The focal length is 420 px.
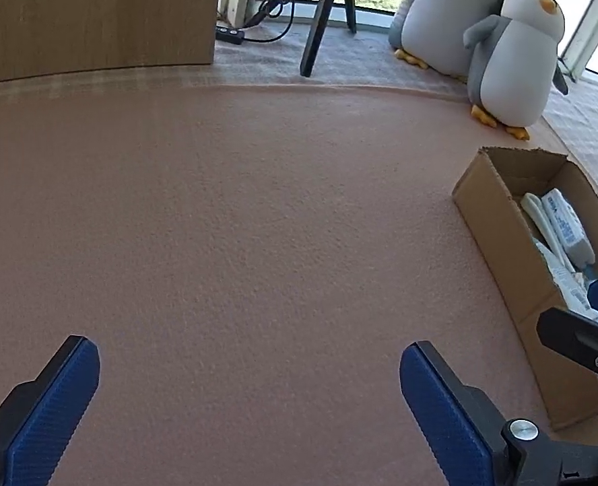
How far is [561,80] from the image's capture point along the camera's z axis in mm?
505

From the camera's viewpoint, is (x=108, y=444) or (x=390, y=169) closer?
(x=108, y=444)

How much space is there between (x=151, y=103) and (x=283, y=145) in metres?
0.142

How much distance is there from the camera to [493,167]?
35.1 cm

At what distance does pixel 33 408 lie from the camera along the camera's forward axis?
0.227ft

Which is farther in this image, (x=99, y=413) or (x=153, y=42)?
(x=153, y=42)

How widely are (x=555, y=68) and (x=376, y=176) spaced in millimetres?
381

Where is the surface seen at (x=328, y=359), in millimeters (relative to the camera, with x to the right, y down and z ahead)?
(21, 78, 270)

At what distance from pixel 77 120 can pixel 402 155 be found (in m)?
0.334

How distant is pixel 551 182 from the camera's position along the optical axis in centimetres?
43.4

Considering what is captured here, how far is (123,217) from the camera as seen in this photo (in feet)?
0.967

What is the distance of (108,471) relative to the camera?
19.0 cm

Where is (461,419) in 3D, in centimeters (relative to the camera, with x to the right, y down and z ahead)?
(3.6, 3.8, 7.9)

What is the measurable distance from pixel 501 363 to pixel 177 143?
0.340 meters

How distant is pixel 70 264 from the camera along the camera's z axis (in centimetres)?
25.9

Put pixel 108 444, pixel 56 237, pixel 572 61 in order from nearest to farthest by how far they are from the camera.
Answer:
pixel 108 444
pixel 56 237
pixel 572 61

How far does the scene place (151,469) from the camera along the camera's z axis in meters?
0.198

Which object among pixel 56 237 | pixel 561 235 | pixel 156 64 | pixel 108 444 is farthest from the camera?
pixel 156 64

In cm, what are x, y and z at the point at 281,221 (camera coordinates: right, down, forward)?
(-1.4, -1.7, 33.1)

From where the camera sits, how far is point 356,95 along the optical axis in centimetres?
48.2

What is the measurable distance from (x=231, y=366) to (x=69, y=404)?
0.558 ft

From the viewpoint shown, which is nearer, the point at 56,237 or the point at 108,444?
the point at 108,444

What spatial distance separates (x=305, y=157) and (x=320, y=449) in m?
0.257
